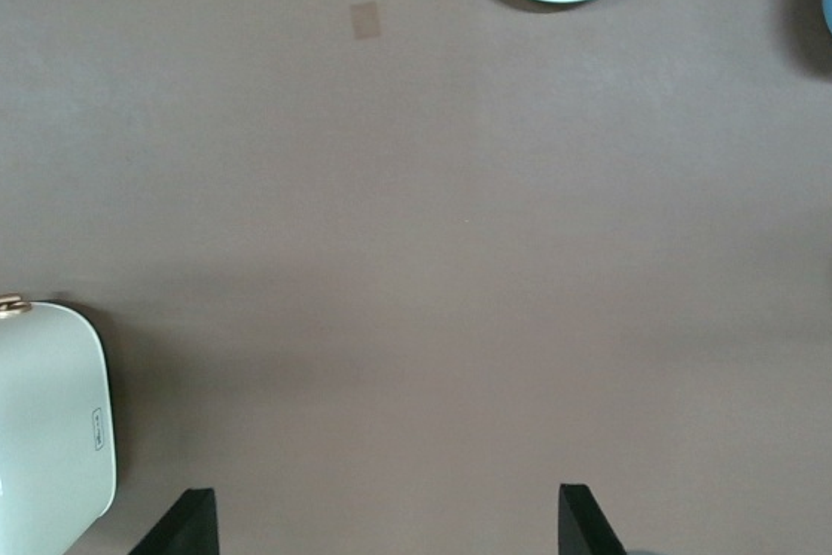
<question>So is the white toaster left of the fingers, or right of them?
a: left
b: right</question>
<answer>a</answer>
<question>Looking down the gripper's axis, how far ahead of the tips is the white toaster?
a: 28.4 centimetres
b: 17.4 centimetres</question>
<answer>a</answer>
